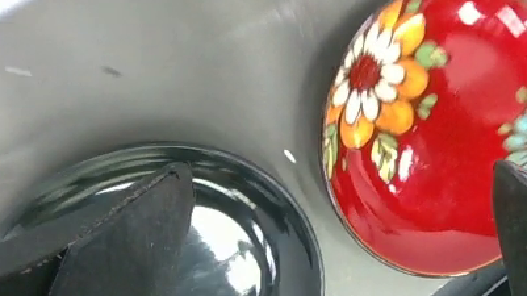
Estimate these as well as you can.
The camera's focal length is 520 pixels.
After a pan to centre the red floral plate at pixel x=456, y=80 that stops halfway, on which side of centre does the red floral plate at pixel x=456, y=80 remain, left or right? Right
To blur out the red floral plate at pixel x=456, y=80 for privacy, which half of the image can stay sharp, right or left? Left
